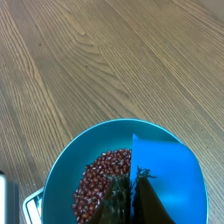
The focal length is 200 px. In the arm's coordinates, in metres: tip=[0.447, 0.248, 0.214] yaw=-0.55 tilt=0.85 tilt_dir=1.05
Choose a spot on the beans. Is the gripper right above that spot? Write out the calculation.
Beans: pixel (101, 177)
Where the gripper would land: (141, 196)
Offset right in the picture ≈ -0.051 m
Offset up in the picture ≈ 0.020 m
Picture right, in the arm's axes = (cos(yaw), sin(yaw)) = (cos(-0.55), sin(-0.55)) = (0.853, -0.523)
Picture up, in the arm's axes = (-sin(yaw), cos(yaw)) = (0.523, 0.853)
Move = offset right * picture right + offset up * picture up = -0.051 * (0.853, -0.523) + 0.020 * (0.523, 0.853) = (-0.033, 0.044) m
New position = tip + move = (0.447, 0.248) + (-0.033, 0.044) = (0.414, 0.292) m
Length of the move = sqrt((-0.033)^2 + 0.044^2) = 0.055 m
Lined up (within 0.02 m)? 0.055 >= 0.02, so no
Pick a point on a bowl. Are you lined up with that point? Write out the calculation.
Bowl: pixel (62, 171)
Where the gripper would land: (141, 196)
Offset right in the picture ≈ -0.090 m
Offset up in the picture ≈ 0.024 m
Picture right, in the arm's axes = (cos(yaw), sin(yaw)) = (cos(-0.55), sin(-0.55)) = (0.853, -0.523)
Picture up, in the arm's axes = (-sin(yaw), cos(yaw)) = (0.523, 0.853)
Move = offset right * picture right + offset up * picture up = -0.090 * (0.853, -0.523) + 0.024 * (0.523, 0.853) = (-0.064, 0.068) m
New position = tip + move = (0.447, 0.248) + (-0.064, 0.068) = (0.383, 0.316) m
Length of the move = sqrt((-0.064)^2 + 0.068^2) = 0.093 m
Lined up (within 0.02 m)? 0.093 >= 0.02, so no
